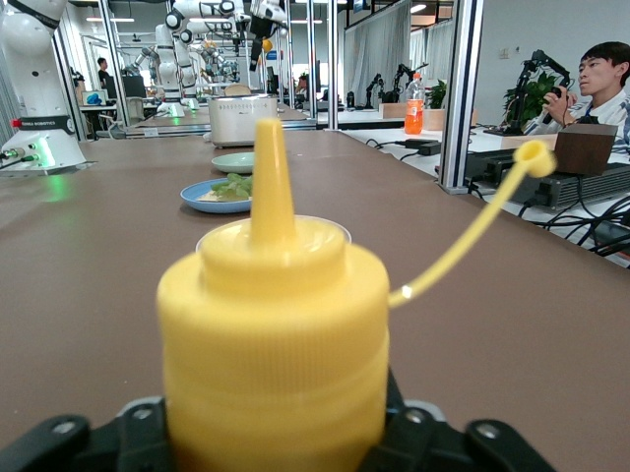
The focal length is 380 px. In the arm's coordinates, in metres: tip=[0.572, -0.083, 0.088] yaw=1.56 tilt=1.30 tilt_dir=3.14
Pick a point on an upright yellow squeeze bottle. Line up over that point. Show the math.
Upright yellow squeeze bottle: at (277, 334)
Going straight down, the gripper lands: below the image
Error right in the image ≈ 0.004 m
Error up in the image ≈ -0.062 m (measured in the arm's xy plane; from this camera angle, the point appears above the landing spot)
Image right, in the arm's axes = (cos(yaw), sin(yaw)) = (cos(1.56), sin(1.56)) = (0.011, 1.000)
Image up, in the arm's axes = (-sin(yaw), cos(yaw)) = (-1.000, 0.011)
Move = error right · image right + error up · image up = 0.004 · (0.011, 1.000) + (-0.062) · (-1.000, 0.011) = (0.062, 0.003) m
New position = tip + move = (0.572, -0.083) + (0.062, 0.003) = (0.634, -0.080) m
Distance to move = √(0.062² + 0.003²) = 0.062 m
Lined up to begin with (within 0.02 m)? 0.062 ≥ 0.02, so no
